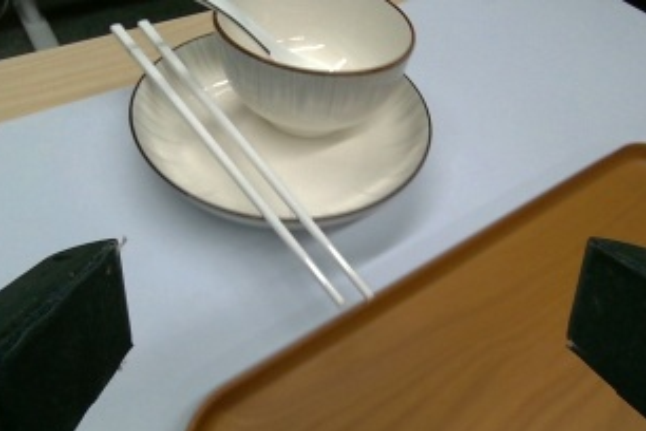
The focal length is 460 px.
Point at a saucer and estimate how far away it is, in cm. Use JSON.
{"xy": [343, 170], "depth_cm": 28.7}
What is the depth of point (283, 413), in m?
0.201
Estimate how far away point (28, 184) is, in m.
0.261
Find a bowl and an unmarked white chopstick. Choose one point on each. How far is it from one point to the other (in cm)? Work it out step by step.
Bowl: pixel (315, 96), depth: about 24.1 cm
Unmarked white chopstick: pixel (119, 30), depth: about 29.1 cm
Difference across the image: about 13.9 cm
Depth difference = 29.1 - 24.1 = 5.0 cm
Total distance = sqrt(difference across the image^2 + depth difference^2) = sqrt(13.9^2 + 5.0^2) = 14.8 cm
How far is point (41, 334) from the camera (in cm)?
6.7
